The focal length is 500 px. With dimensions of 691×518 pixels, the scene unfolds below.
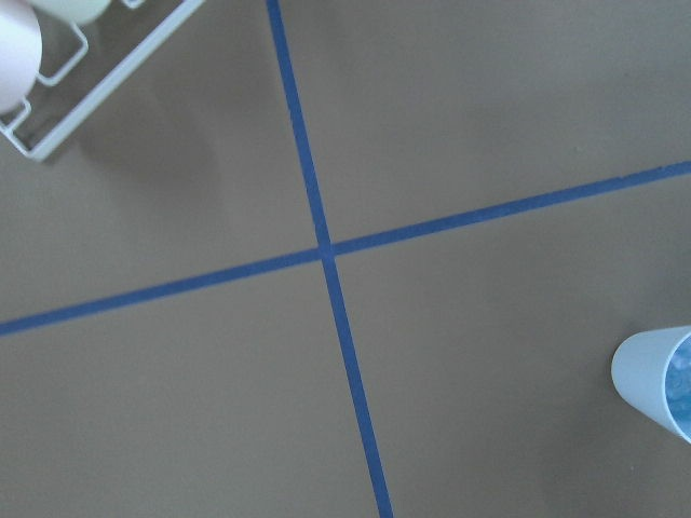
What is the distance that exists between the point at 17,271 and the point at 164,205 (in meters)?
0.12

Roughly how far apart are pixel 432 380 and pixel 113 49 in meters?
0.36

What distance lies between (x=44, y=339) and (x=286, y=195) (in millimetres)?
216

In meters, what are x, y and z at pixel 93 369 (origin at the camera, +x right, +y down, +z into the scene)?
(-0.193, 0.082, 0.384)

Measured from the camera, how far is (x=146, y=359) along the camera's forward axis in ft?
1.26

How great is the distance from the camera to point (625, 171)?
1.271 ft

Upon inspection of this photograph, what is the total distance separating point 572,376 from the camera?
1.239 feet

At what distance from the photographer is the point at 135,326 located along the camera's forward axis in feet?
1.26

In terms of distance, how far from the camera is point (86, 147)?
0.40 m

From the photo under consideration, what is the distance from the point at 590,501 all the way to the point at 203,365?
0.31m

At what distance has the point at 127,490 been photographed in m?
0.38

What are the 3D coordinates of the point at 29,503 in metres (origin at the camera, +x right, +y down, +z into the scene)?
(-0.240, 0.183, 0.378)

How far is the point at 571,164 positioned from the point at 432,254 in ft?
0.42

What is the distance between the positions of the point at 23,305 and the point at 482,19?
0.42 meters

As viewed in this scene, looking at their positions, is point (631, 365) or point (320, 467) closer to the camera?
point (631, 365)

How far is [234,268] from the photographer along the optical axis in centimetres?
38.7

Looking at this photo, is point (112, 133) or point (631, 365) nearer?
point (631, 365)

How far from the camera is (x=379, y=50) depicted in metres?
0.40

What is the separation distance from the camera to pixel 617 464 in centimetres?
37.3

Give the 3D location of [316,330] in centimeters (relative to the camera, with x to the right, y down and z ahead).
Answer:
(-2.2, 5.3, 38.3)
